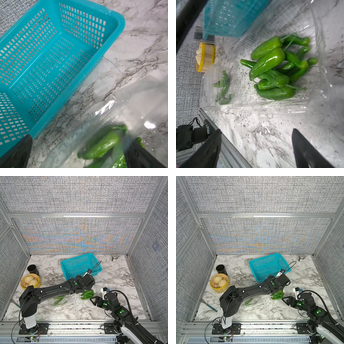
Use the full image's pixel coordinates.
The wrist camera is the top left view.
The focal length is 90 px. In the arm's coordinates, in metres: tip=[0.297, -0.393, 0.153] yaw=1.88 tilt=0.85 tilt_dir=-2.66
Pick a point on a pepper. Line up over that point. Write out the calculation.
Pepper: at (101, 146)
Going straight down, the gripper lands at: (85, 130)
Error right in the image ≈ 0.032 m
Error up in the image ≈ -0.027 m
Image right, in the arm's axes = (cos(yaw), sin(yaw)) = (cos(1.88), sin(1.88)) = (-0.304, 0.953)
Image up, in the arm's axes = (-sin(yaw), cos(yaw)) = (-0.953, -0.304)
Move = error right × image right + error up × image up = 0.032 × (-0.304, 0.953) + (-0.027) × (-0.953, -0.304) = (0.016, 0.039) m
Target = tip + move = (0.297, -0.393) + (0.016, 0.039) = (0.313, -0.354) m
Distance to move = √(0.016² + 0.039²) = 0.042 m
Already lined up (within 0.02 m)? 0.042 ≥ 0.02, so no
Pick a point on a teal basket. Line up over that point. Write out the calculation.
Teal basket: at (118, 21)
Going straight down, the gripper lands at: (85, 130)
Error right in the image ≈ 0.077 m
Error up in the image ≈ 0.180 m
Image right, in the arm's axes = (cos(yaw), sin(yaw)) = (cos(1.88), sin(1.88)) = (-0.304, 0.953)
Image up, in the arm's axes = (-sin(yaw), cos(yaw)) = (-0.953, -0.304)
Move = error right × image right + error up × image up = 0.077 × (-0.304, 0.953) + 0.180 × (-0.953, -0.304) = (-0.195, 0.019) m
Target = tip + move = (0.297, -0.393) + (-0.195, 0.019) = (0.102, -0.374) m
Distance to move = √((-0.195)² + 0.019²) = 0.196 m
Already lined up (within 0.02 m)? 0.196 ≥ 0.02, so no
